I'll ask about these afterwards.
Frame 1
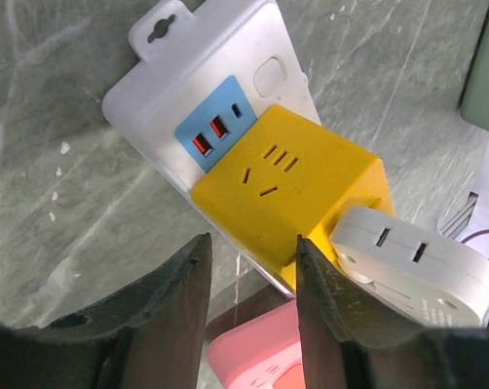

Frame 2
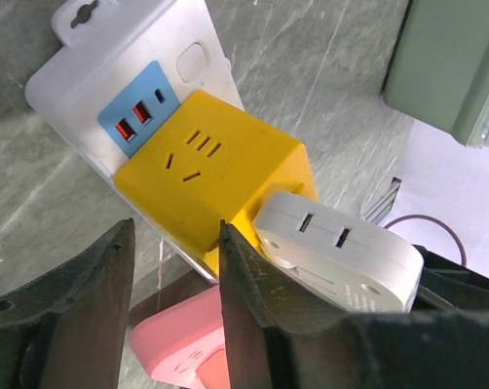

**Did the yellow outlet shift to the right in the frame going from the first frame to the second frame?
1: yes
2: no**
2

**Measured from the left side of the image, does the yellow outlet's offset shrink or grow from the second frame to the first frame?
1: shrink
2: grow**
2

